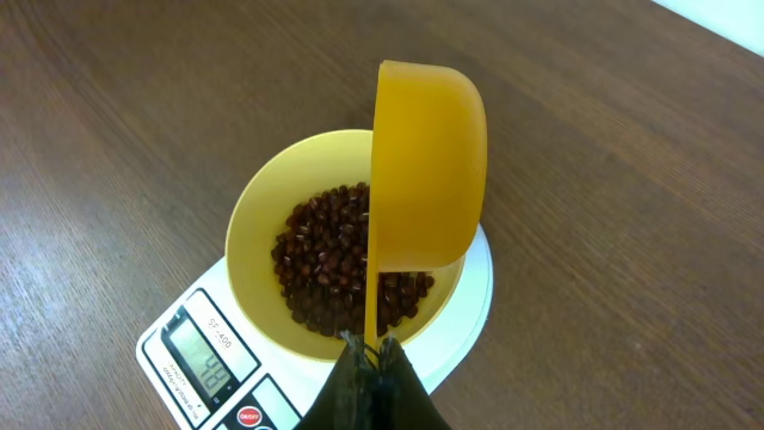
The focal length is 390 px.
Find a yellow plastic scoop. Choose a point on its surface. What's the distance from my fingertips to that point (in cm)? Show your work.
Where the fingertips would meet: pixel (377, 356), depth: about 9.5 cm
Yellow plastic scoop: pixel (427, 147), depth: about 10.0 cm
Forward = object depth - fingertip depth = 10.0 - 9.5 = 0.5 cm
Right of the fingertips: about 1.3 cm
Down from the fingertips: about -5.2 cm
Total distance = sqrt(forward^2 + right^2 + down^2) = sqrt(0.5^2 + 1.3^2 + (-5.2)^2) = 5.4 cm
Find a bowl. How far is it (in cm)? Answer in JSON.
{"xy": [325, 161], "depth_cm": 22.6}
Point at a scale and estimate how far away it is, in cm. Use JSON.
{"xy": [232, 382], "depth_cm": 23.2}
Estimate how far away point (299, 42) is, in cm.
35.8
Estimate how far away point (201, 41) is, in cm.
37.1
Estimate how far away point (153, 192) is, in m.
0.312
